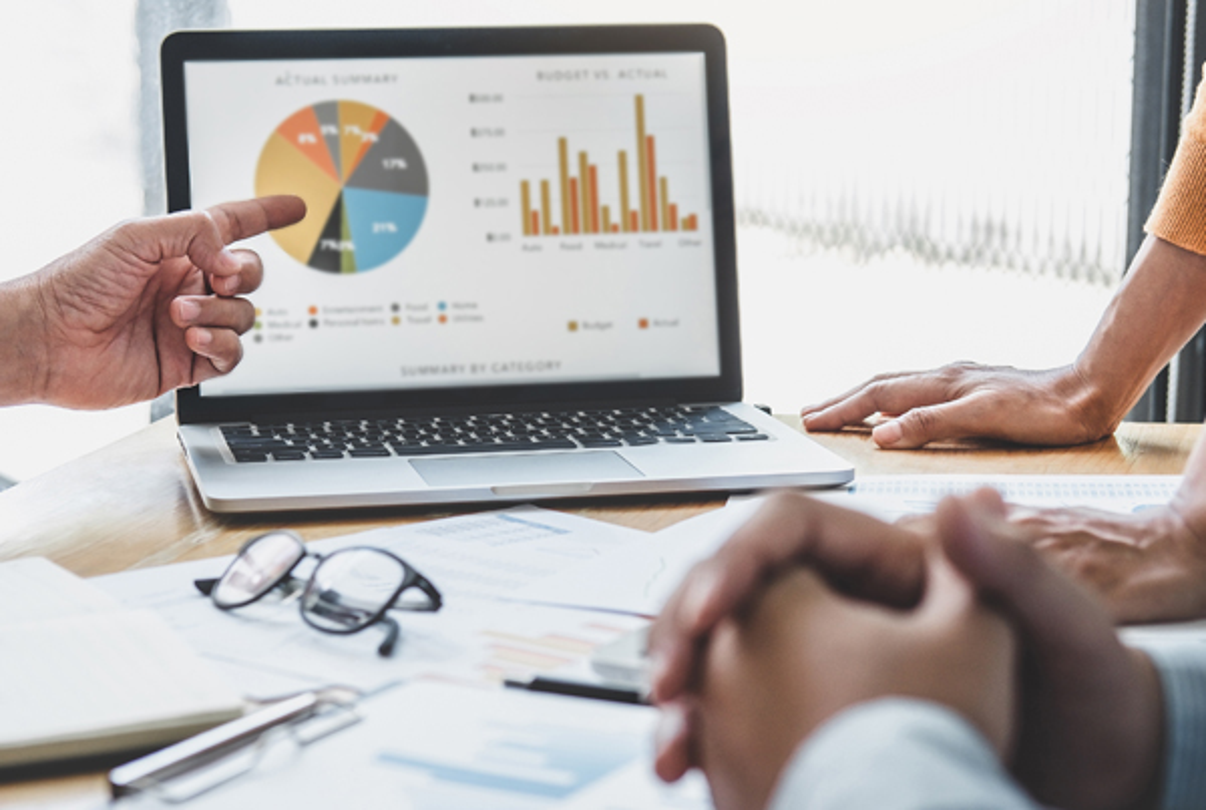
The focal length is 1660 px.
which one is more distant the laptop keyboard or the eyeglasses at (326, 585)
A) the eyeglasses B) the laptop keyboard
B
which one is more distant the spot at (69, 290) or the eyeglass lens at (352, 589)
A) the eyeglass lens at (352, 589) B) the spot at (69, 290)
B
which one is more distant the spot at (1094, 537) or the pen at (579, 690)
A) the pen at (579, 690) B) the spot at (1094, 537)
B
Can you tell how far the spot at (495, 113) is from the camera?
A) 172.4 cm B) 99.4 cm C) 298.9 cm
B
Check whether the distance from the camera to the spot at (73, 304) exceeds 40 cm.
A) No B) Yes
B
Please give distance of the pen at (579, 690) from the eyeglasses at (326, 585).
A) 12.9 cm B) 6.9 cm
A
